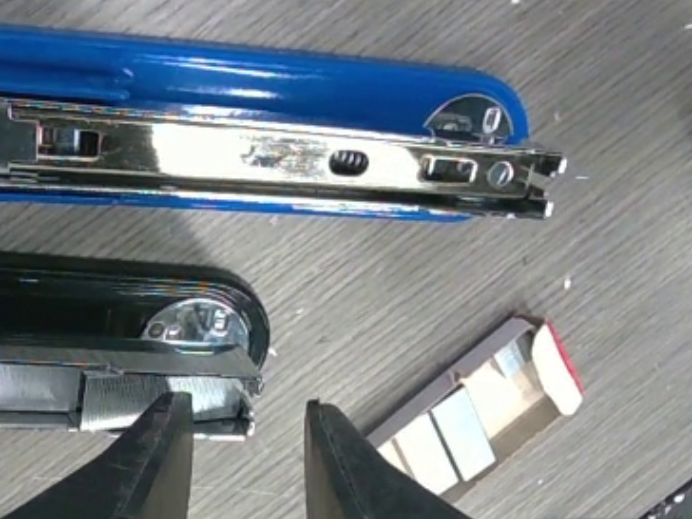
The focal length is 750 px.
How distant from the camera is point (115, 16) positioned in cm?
14.9

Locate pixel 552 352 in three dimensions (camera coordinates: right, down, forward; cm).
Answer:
(6.0, 2.8, 22.7)

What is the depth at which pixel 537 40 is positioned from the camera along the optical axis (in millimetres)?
196

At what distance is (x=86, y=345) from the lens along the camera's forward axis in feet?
0.49

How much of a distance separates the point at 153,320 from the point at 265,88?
0.06m

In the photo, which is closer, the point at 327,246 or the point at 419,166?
the point at 419,166

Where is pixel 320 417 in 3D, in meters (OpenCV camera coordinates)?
(-0.004, 0.027, 0.126)

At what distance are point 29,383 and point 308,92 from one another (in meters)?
0.09

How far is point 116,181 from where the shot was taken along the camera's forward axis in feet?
0.44

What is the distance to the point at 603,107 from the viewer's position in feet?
0.70

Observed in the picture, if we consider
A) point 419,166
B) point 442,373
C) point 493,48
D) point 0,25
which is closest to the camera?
point 0,25

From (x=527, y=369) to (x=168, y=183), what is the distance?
135mm

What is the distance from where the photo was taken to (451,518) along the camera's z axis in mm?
85

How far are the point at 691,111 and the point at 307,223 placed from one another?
120mm

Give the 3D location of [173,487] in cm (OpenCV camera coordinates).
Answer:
(-2.8, 3.7, 11.5)

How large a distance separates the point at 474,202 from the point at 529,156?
0.01 meters

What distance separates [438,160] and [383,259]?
1.76 inches

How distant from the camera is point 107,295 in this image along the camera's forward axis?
0.525ft

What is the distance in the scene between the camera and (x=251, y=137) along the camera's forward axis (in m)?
0.14

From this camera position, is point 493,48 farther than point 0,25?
Yes

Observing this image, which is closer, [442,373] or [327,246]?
[327,246]

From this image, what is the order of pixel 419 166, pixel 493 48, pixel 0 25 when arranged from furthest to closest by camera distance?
pixel 493 48 → pixel 419 166 → pixel 0 25

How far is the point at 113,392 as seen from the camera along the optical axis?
0.485 ft
